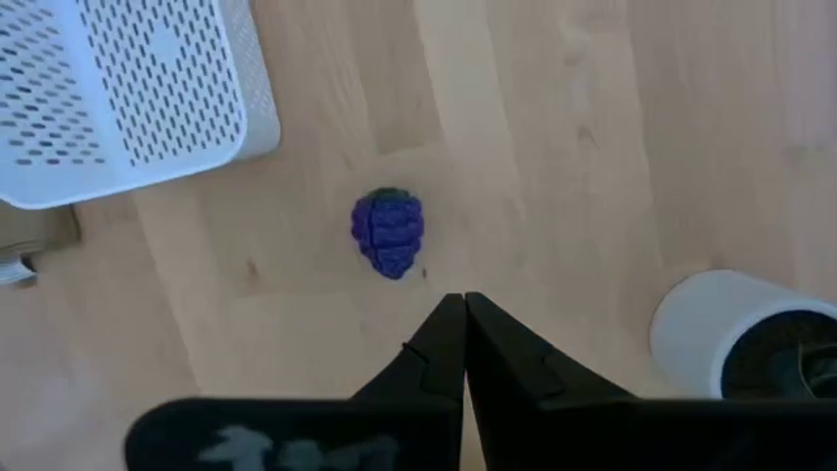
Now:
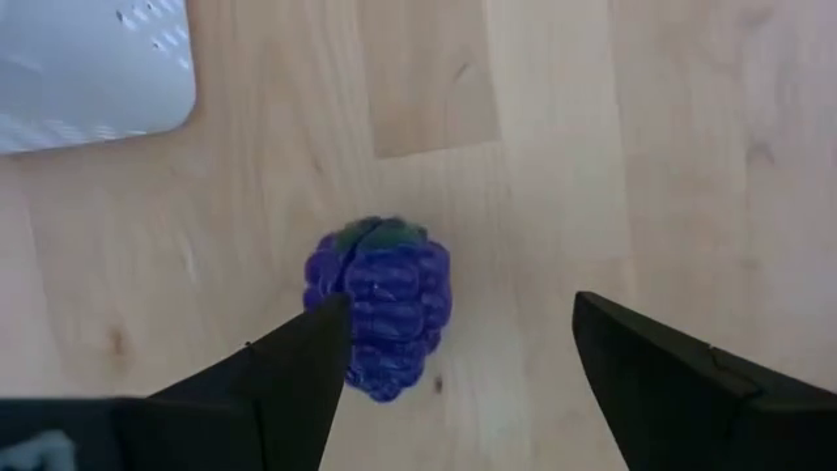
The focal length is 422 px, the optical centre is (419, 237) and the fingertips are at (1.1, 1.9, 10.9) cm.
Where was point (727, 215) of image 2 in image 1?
[571, 170]
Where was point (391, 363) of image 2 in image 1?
[397, 257]
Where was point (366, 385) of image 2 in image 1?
[385, 270]
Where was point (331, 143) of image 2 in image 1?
[355, 150]
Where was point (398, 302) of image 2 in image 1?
[397, 226]
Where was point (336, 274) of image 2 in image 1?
[367, 215]
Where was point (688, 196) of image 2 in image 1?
[549, 161]
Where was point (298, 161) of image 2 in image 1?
[338, 162]
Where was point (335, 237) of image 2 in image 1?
[363, 199]
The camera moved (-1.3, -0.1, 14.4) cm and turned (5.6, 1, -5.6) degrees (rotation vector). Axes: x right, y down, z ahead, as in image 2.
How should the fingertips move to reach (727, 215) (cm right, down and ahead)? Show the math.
Match in image 1: (571, 170)
Lens distortion: small
Without the rotation = (571, 170) rotated by (-5.6, -1, 5.6) degrees = (565, 226)
Shift in x = 565 - 727 = -162 px
Pixels from centre = 565 - 419 = 146 px
Depth = (focal length * move right - pixels from centre * move ahead) / shift = (422 * (-1.3) - 146 * 14.4) / (-162) = (-548.6 - 2102.4) / (-162) = -2651 / (-162) = 16.4 cm
Right of the camera = (x - centre x) * depth / focal length = (727 - 419) * 16.4 / 422 = 12.0 cm
Down from the camera = (y - centre y) * depth / focal length = (215 - 237) * 16.4 / 422 = -0.9 cm
From the fingertips = (right, down, depth) - fingertips = (12.0, -0.9, 16.4) - (1.1, 1.9, 10.9) = (10.9, -2.8, 5.5) cm
Between the fingers? no
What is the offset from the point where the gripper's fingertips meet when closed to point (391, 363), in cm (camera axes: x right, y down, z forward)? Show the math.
Match in image 1: (397, 257)
Lens distortion: small
Without the rotation = (397, 257) rotated by (-5.6, -1, 5.6) degrees = (385, 296)
Shift in y = 296 - 363 = -67 px
Pixels from centre = 296 - 237 = 59 px
Depth = (focal length * move down - pixels from centre * move ahead) / shift = (422 * (-0.1) - 59 * 14.4) / (-67) = (-42.2 - 849.6) / (-67) = -891.8 / (-67) = 13.3 cm
Right of the camera = (x - centre x) * depth / focal length = (391 - 419) * 13.3 / 422 = -0.9 cm
Down from the camera = (y - centre y) * depth / focal length = (363 - 237) * 13.3 / 422 = 4.0 cm
From the fingertips = (right, down, depth) - fingertips = (-0.9, 4.0, 13.3) - (1.1, 1.9, 10.9) = (-2.0, 2.1, 2.4) cm
Between the fingers? no
